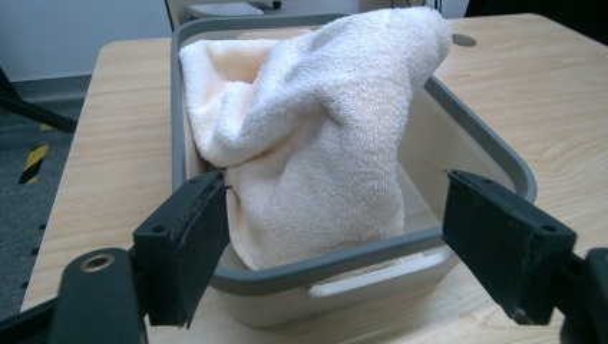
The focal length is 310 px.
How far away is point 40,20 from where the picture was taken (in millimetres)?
1139

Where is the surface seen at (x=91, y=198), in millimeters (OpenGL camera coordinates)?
(-176, -22, -255)

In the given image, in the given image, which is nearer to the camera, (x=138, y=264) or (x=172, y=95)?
(x=138, y=264)

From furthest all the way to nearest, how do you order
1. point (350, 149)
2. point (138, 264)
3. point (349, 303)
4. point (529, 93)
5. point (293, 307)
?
point (529, 93) > point (349, 303) > point (293, 307) > point (350, 149) > point (138, 264)

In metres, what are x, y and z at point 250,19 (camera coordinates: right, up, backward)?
(-0.053, 0.150, -0.303)

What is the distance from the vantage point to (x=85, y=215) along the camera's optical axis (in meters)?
0.243

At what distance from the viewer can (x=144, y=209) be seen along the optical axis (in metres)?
0.251

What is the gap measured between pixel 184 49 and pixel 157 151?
102 mm

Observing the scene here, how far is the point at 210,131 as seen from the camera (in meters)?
0.217

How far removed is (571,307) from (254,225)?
0.154 m

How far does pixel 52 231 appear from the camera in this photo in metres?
0.232

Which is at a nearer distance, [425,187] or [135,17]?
[425,187]

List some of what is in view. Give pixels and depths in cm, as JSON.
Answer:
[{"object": "bin", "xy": [489, 139], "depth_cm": 20.0}, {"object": "towel", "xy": [323, 136], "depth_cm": 16.1}]

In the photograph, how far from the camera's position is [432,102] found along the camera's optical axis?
0.244 metres

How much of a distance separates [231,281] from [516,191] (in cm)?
16.7

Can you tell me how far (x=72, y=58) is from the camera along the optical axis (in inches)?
49.11

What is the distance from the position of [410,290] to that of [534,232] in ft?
0.552

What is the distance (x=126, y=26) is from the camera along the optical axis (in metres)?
1.238
